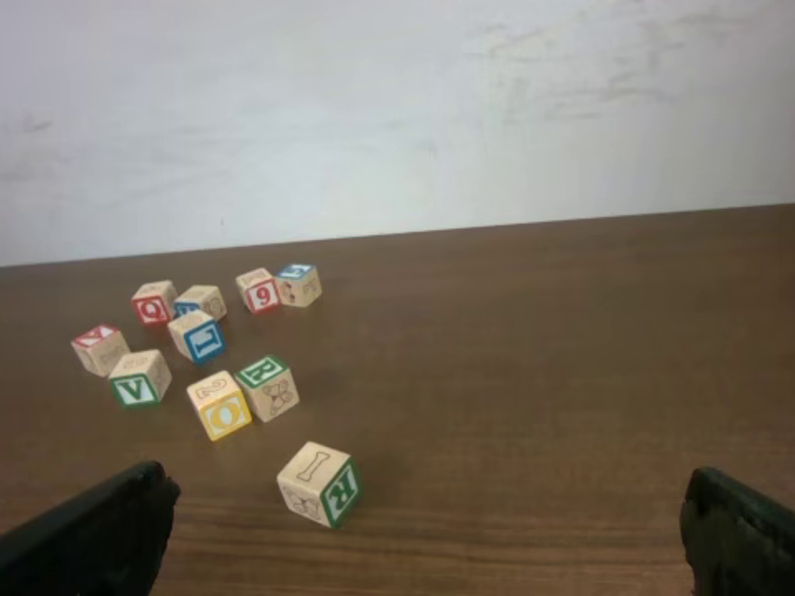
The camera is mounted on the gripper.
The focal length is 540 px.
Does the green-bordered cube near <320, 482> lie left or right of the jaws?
The green-bordered cube near <320, 482>? left.
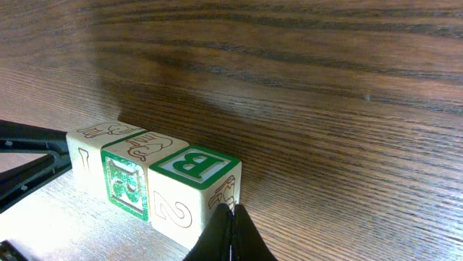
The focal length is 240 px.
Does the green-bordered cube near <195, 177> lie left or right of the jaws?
The green-bordered cube near <195, 177>? left.
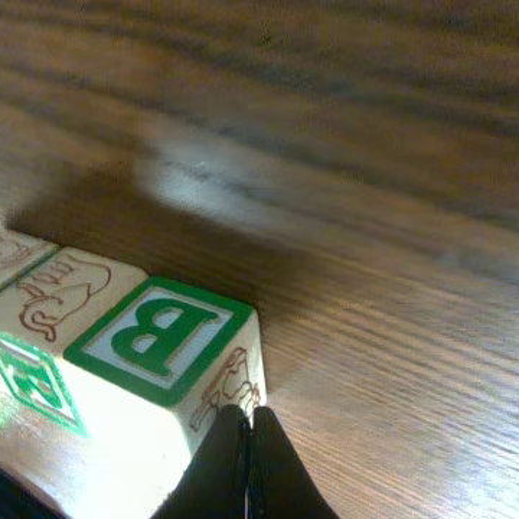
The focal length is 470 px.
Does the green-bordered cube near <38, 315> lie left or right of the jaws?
The green-bordered cube near <38, 315>? left.
